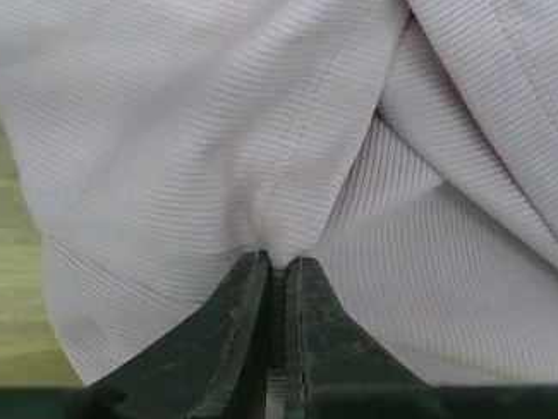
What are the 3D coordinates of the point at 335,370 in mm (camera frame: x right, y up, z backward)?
(7, -20, -84)

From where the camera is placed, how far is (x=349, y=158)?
163 mm

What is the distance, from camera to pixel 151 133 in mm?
157

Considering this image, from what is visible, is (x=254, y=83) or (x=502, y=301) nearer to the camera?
(x=254, y=83)

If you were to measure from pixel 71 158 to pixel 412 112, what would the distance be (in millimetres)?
85

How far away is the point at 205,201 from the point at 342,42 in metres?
0.05

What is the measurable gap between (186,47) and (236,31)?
0.01 m

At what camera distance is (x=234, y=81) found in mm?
148

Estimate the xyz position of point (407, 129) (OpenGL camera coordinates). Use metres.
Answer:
(0.033, 0.021, -0.171)

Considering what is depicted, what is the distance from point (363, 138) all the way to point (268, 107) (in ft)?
0.09

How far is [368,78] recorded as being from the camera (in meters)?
0.16

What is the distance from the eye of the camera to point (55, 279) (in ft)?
0.59

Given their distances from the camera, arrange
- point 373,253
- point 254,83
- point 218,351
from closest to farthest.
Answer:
point 218,351 < point 254,83 < point 373,253

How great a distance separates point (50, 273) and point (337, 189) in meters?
0.08

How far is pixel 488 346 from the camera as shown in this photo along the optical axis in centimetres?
18.2

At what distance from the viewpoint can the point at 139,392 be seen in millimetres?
76

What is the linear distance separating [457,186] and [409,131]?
20 millimetres

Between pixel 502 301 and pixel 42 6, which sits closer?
pixel 42 6

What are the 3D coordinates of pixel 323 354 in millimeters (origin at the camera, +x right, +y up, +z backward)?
(6, -19, -89)

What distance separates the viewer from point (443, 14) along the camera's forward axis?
14.9cm

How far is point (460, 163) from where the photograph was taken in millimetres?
170

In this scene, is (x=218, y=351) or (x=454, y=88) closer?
(x=218, y=351)

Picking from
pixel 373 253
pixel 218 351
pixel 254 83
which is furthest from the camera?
pixel 373 253
